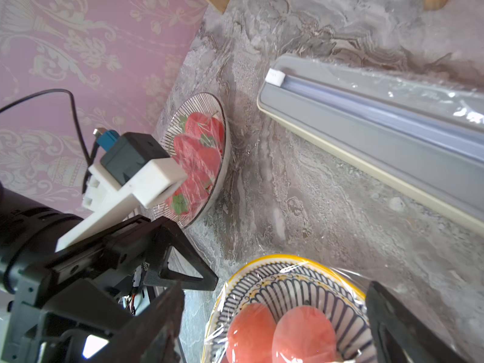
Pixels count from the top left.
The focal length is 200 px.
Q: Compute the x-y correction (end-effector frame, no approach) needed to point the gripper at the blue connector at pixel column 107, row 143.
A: Left by 12.4 cm, then up by 4.2 cm.
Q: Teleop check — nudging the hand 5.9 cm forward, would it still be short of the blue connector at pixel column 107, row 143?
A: Yes.
